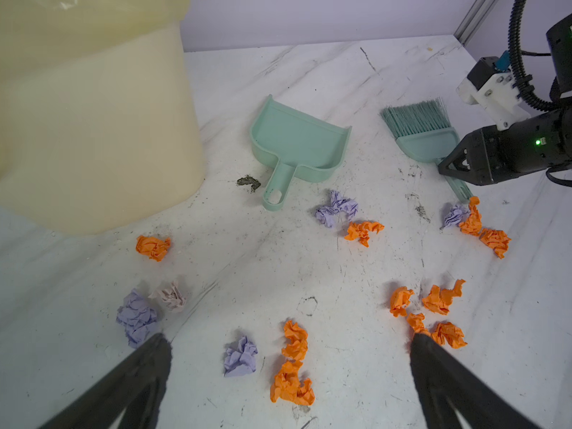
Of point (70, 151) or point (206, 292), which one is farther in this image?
point (206, 292)

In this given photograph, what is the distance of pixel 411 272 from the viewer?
0.311 meters

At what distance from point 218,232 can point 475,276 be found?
34.4 cm

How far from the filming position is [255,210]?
0.321 metres

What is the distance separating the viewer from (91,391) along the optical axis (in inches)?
2.65

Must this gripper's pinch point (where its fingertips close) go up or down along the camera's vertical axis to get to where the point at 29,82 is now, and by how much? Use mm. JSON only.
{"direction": "up", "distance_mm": 115}

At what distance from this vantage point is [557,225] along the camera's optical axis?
1.220 ft

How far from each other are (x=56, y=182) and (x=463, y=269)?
446mm

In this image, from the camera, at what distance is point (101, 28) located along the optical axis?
0.125 metres

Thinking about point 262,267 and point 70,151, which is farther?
point 262,267

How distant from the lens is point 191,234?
0.977 ft

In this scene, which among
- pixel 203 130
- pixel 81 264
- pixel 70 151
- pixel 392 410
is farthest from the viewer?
pixel 203 130

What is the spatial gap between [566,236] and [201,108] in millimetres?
602

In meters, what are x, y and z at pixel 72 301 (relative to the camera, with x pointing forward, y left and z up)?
(0.256, 0.218, -0.083)

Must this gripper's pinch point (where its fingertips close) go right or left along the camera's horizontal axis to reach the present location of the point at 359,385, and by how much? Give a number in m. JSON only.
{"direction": "right", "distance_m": 0.075}

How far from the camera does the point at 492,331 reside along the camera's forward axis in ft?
0.956

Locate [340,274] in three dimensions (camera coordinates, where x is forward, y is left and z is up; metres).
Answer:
(0.299, -0.067, -0.069)

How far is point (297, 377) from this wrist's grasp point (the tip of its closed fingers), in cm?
18.0

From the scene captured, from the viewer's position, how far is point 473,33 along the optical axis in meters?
0.598

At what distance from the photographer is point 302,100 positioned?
0.418 metres

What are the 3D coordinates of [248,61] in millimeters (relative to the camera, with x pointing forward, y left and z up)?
(441, 68, 262)

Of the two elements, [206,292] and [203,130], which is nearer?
[206,292]

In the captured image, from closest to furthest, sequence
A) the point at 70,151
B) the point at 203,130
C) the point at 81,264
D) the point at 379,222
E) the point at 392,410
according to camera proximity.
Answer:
1. the point at 70,151
2. the point at 392,410
3. the point at 81,264
4. the point at 379,222
5. the point at 203,130

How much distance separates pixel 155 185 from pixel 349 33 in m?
0.521

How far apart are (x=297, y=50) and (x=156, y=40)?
0.389 metres

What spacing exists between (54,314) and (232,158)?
0.250 m

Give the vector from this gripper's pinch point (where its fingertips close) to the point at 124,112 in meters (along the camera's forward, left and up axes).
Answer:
(0.079, 0.116, 0.117)
